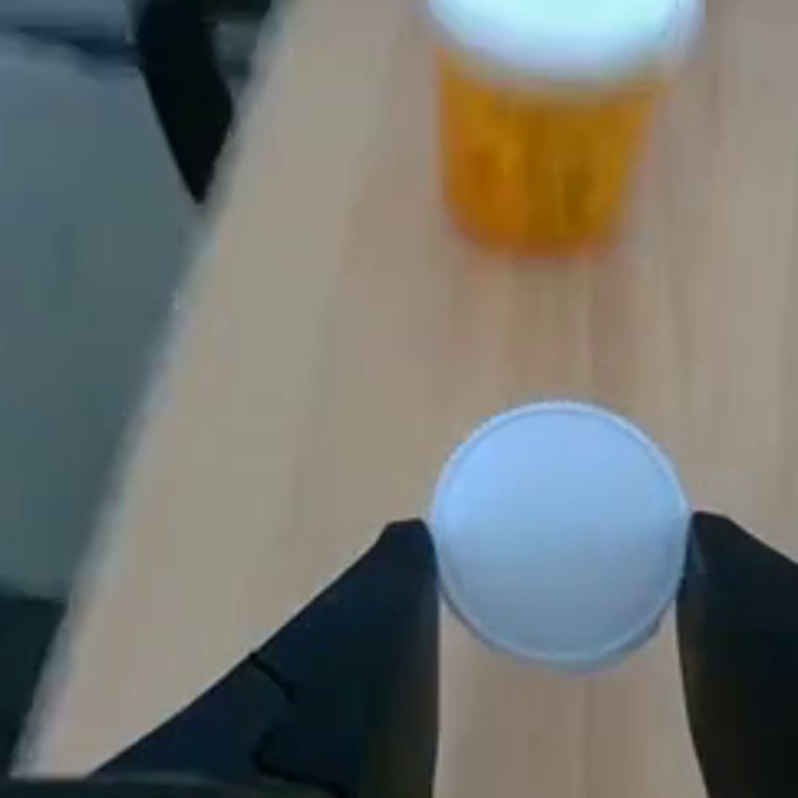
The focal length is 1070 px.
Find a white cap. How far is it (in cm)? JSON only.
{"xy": [555, 512], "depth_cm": 10.5}
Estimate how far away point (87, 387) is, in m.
1.234
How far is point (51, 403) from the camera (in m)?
1.226
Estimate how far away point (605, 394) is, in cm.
20.6
